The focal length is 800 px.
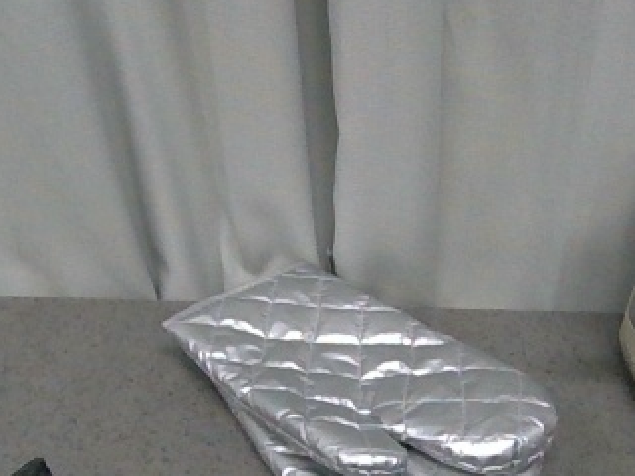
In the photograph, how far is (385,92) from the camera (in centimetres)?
58.3

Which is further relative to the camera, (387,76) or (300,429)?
(387,76)

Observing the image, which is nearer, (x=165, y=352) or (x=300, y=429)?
(x=300, y=429)

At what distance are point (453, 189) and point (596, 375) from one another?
184 mm

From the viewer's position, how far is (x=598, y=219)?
0.65 meters

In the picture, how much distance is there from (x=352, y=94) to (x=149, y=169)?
17.1 centimetres

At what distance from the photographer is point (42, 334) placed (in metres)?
0.63

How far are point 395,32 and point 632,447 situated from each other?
328 mm

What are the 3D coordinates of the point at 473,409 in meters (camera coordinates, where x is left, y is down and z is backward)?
(-0.098, 0.108, -0.491)

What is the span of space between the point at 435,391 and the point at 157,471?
18.7 cm

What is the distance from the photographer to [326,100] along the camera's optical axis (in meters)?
0.62

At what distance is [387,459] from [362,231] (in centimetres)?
23.3

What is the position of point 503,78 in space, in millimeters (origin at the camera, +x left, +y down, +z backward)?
(-137, -116, -604)

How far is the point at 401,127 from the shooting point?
0.60 meters

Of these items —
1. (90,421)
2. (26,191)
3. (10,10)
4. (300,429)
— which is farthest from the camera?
(26,191)

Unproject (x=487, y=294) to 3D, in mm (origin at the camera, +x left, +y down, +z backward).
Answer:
(-147, 50, -688)

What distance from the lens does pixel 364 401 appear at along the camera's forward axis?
0.52 meters

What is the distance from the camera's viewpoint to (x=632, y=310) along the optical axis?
0.59m

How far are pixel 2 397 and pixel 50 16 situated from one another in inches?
10.74

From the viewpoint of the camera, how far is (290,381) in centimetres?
52.5

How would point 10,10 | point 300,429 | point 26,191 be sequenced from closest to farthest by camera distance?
point 300,429
point 10,10
point 26,191

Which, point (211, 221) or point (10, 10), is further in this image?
point (211, 221)

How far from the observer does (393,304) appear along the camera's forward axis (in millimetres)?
677
